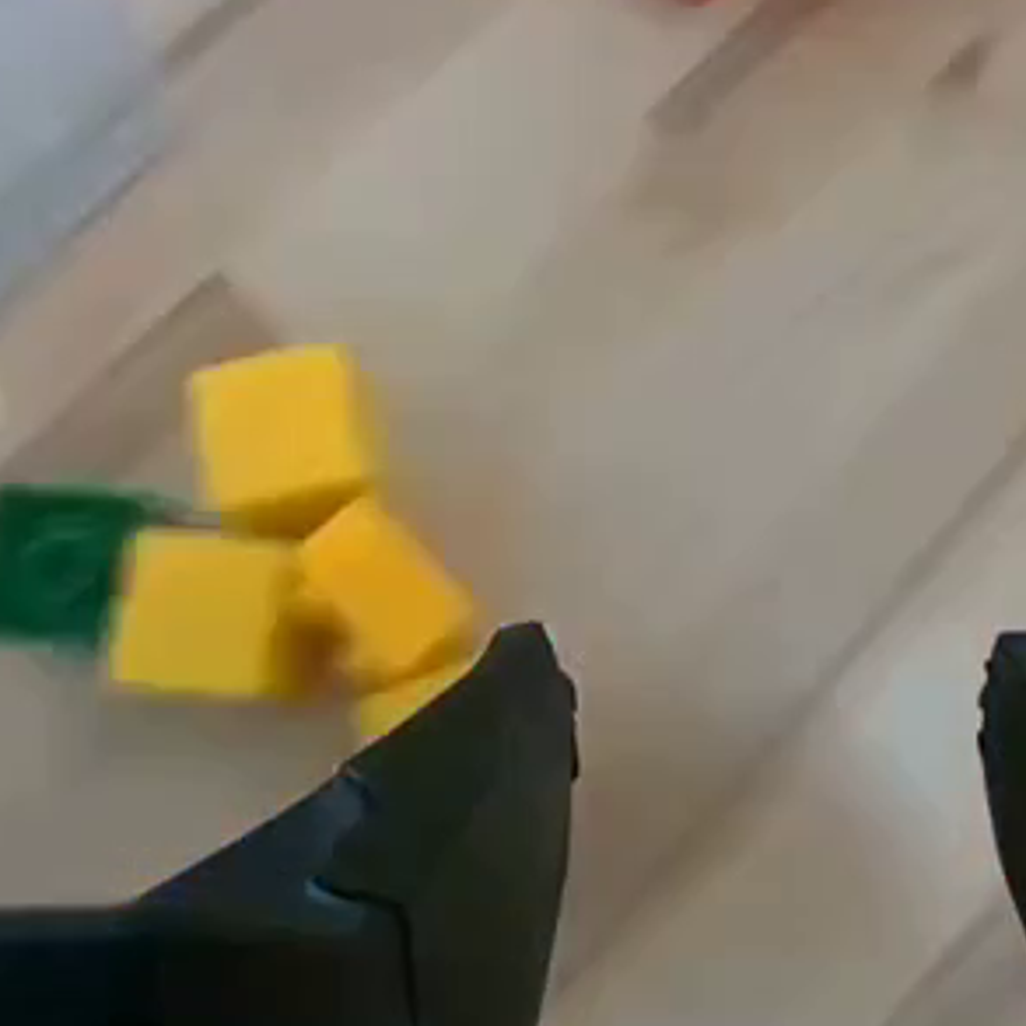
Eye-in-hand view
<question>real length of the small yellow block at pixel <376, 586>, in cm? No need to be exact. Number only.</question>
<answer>3</answer>
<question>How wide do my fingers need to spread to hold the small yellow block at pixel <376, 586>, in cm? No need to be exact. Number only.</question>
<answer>2</answer>
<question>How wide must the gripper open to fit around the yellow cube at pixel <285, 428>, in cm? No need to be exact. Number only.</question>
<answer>3</answer>
